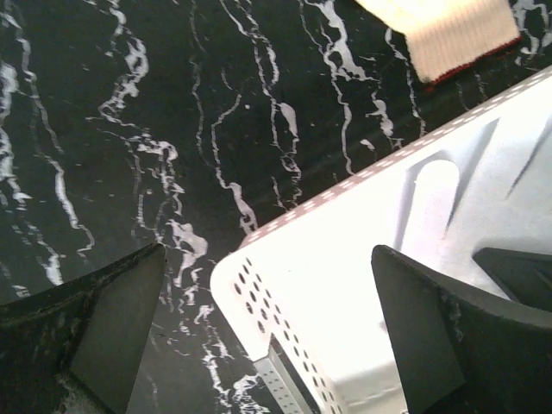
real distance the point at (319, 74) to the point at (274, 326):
19.0 centimeters
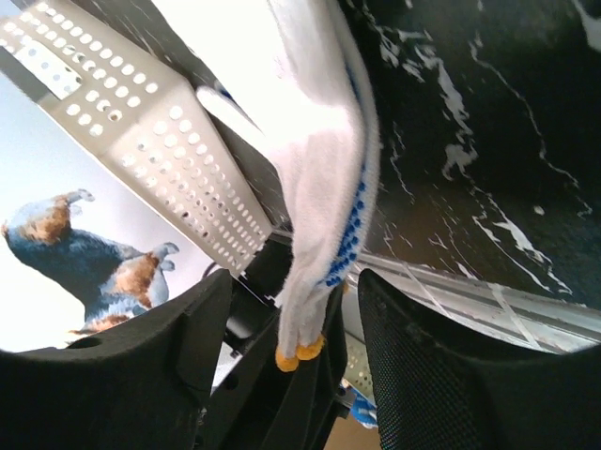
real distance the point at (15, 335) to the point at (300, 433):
74.1 centimeters
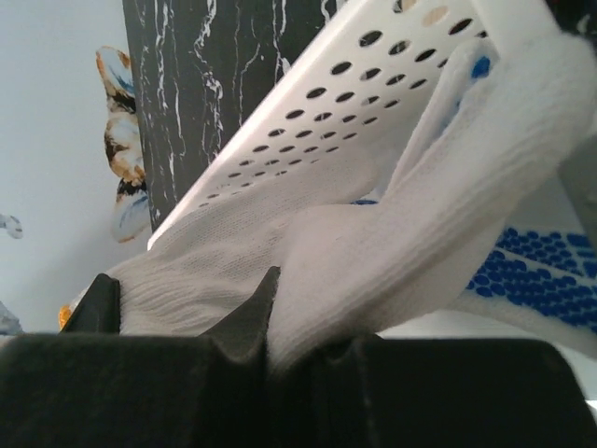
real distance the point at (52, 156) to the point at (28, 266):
15.9 centimeters
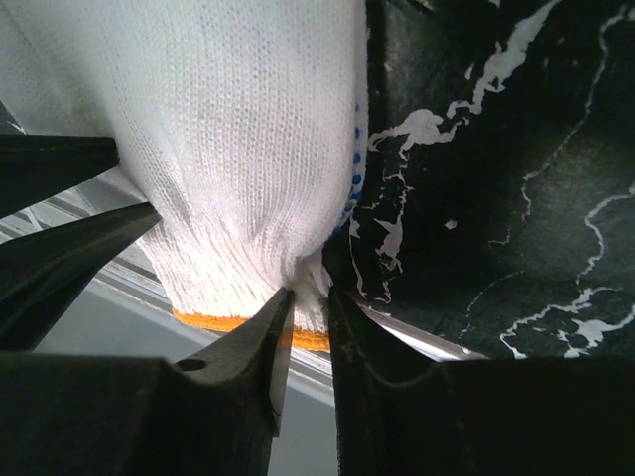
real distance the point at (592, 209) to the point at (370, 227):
5.9 centimeters
